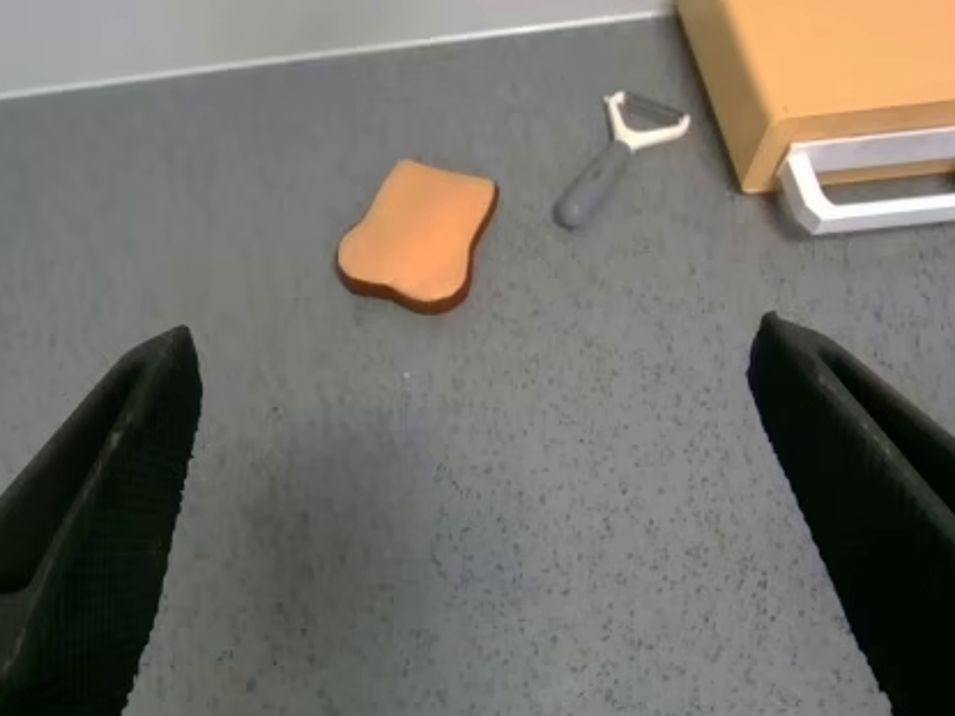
How far is it from the bread slice at (417, 233) over to the peeler at (617, 155)? 0.165 m
I'm wondering whether the bread slice is less wide than 0.12 m. True or false? true
Okay, the bread slice versus the grey bench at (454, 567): which one's closer to the camera? the grey bench
The grey bench is how far from the shut drawer at (873, 58)? 0.439 m
